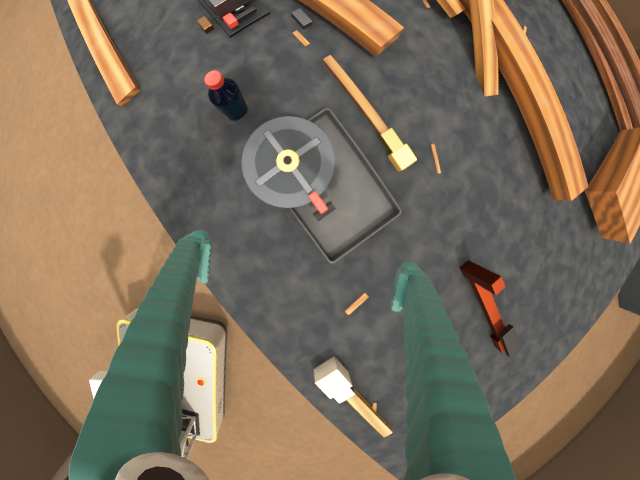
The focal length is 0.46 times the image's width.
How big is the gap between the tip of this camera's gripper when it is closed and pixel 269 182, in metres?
0.267

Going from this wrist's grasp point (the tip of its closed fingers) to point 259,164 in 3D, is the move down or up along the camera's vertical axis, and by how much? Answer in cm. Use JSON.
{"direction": "up", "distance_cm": 16.6}

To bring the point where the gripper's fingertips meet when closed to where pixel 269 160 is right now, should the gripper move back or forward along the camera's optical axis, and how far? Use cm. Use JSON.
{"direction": "forward", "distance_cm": 21.4}

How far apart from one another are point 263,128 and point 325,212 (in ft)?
0.633

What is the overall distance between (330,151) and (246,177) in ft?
0.525

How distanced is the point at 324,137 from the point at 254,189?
15.9 centimetres

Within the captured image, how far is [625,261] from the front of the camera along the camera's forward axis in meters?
0.690

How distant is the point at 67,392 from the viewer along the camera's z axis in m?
1.439

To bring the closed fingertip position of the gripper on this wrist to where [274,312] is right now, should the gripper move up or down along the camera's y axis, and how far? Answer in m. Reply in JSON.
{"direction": "down", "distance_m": 0.128}

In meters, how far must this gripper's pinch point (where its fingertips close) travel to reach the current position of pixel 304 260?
0.313

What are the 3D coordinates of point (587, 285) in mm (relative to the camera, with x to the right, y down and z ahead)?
(881, 150, 682)

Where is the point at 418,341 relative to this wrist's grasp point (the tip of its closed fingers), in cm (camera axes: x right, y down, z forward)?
(6.7, 2.1, -16.5)

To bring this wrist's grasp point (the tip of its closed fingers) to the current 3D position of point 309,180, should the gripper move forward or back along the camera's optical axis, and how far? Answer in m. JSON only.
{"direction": "forward", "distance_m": 0.223}

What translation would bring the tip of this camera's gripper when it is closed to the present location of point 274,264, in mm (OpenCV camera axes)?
(-78, 21, 309)

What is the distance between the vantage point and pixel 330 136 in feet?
1.896

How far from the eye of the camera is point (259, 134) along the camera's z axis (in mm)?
509

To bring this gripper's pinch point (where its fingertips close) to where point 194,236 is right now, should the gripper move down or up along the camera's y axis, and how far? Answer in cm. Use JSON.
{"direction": "up", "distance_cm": 3.3}

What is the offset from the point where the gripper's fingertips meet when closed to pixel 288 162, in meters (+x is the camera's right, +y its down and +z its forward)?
(-0.038, -0.166, 0.204)

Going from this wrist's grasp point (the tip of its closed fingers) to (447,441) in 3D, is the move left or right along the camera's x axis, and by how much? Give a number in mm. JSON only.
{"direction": "right", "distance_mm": 51}

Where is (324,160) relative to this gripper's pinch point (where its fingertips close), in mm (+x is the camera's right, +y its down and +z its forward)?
(25, -174, 221)
